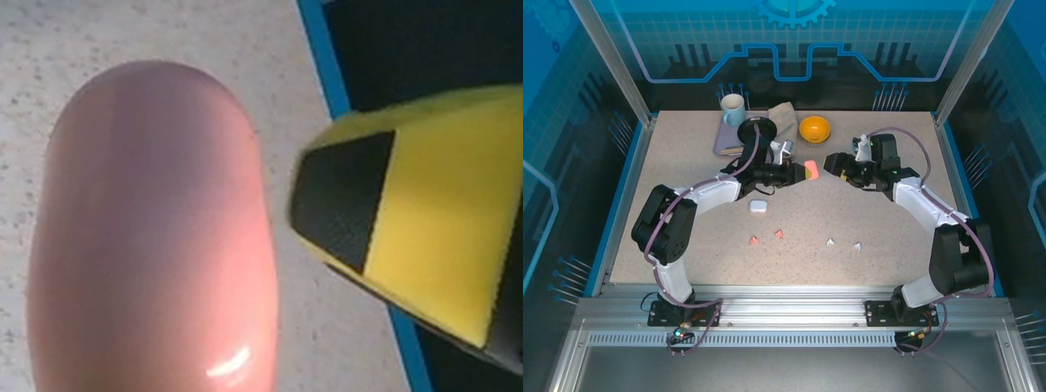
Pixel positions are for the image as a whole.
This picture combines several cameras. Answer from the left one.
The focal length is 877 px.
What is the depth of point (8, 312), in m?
0.299
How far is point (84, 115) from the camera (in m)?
0.077
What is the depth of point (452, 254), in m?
0.180
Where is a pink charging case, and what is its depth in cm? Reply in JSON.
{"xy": [153, 314], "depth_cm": 6.7}
